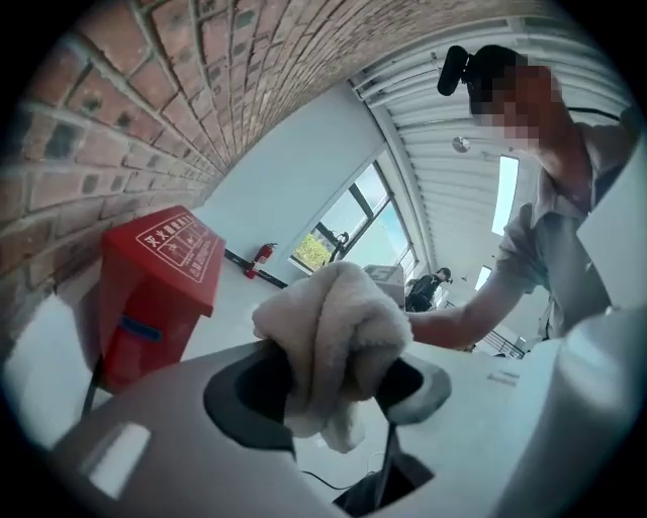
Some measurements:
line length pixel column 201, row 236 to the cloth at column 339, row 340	43 cm
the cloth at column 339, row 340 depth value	7 cm
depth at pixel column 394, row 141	180 cm
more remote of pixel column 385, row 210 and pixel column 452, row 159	pixel column 385, row 210
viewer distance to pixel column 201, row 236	33 cm
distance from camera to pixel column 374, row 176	241 cm
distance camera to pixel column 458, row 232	250 cm
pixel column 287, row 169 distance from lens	151 cm
